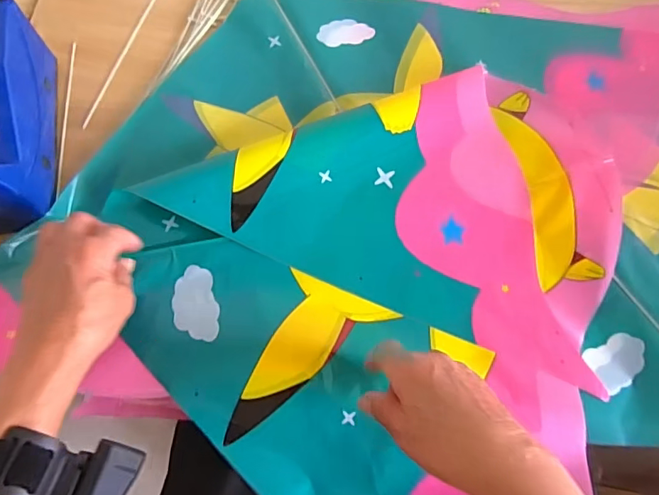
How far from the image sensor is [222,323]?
0.431 m

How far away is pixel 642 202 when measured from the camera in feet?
1.718

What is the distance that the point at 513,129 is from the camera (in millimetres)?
506

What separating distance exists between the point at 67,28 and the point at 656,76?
0.688 metres

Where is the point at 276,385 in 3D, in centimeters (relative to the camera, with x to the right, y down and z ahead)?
(-4.5, 11.2, 42.2)

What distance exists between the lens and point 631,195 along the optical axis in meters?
0.528

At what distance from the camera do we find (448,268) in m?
0.473

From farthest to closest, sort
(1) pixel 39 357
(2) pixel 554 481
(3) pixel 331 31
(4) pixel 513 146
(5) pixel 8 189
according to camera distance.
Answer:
(3) pixel 331 31
(4) pixel 513 146
(5) pixel 8 189
(1) pixel 39 357
(2) pixel 554 481

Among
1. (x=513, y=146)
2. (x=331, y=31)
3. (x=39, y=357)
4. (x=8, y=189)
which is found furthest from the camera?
(x=331, y=31)

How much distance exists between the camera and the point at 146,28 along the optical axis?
549mm

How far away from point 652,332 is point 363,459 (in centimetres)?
27.9

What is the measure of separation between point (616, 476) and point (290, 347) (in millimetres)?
846

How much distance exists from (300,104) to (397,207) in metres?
0.158

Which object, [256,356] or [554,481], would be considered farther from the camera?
[256,356]

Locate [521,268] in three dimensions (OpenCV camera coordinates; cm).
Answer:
(18.1, 1.7, 48.0)

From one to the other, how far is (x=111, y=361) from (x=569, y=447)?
37.8cm

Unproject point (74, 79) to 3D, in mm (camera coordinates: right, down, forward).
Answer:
(-282, -187, 520)

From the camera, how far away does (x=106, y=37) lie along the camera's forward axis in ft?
1.786

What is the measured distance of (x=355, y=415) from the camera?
426 mm

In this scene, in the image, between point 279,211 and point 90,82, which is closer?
point 279,211

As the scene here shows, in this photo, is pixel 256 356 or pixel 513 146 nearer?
pixel 256 356

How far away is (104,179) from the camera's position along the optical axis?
46.9 centimetres

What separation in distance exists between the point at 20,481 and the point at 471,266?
376mm
